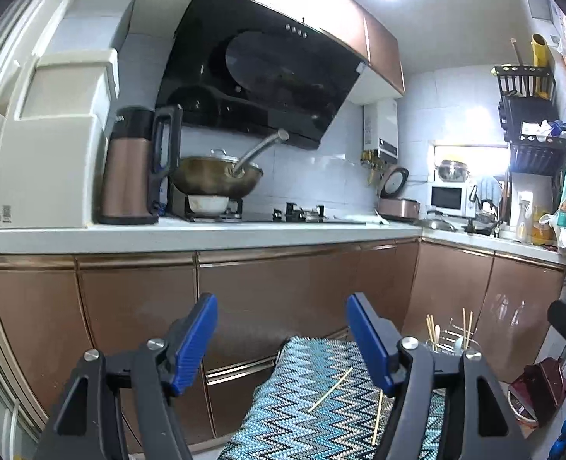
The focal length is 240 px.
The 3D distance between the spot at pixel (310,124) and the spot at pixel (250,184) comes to 24 in.
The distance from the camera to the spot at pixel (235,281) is 21 in.
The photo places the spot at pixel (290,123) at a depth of 43 in.
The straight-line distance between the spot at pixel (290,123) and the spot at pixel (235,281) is 34 in.
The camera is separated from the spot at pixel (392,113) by 62 in.
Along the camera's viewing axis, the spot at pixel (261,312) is 23 in out.
